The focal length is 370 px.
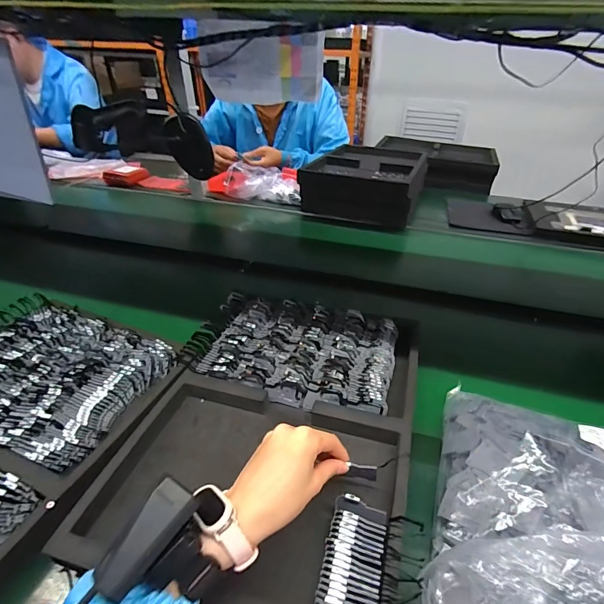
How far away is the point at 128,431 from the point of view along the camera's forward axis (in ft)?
1.36

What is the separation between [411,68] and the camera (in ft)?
7.98

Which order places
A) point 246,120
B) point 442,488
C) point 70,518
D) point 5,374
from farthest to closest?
point 246,120 → point 5,374 → point 442,488 → point 70,518

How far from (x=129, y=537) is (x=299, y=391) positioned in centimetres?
25.8

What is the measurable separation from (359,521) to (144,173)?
128.5 cm

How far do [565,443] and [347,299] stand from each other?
2.250 feet

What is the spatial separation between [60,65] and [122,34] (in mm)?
692

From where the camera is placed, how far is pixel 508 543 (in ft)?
0.83

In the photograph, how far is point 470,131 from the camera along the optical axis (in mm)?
2440

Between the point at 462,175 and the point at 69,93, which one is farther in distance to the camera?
the point at 69,93

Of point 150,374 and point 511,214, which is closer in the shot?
point 150,374

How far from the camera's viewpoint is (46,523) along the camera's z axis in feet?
1.15

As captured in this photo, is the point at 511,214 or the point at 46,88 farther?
the point at 46,88

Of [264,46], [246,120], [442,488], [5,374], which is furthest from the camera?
[246,120]

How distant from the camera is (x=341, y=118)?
4.517 ft

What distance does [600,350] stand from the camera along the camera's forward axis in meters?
0.66

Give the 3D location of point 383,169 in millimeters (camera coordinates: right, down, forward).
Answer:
(244, -389, 1107)

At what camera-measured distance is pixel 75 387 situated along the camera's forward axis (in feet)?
1.53

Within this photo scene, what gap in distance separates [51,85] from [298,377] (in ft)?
6.20

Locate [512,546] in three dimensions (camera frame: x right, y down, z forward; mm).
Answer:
(155, 180, 251)

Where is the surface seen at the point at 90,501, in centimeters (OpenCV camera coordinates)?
(-20.0, 19.0, 35.0)

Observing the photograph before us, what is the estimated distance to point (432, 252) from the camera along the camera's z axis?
97.9 centimetres

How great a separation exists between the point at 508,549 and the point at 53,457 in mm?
440
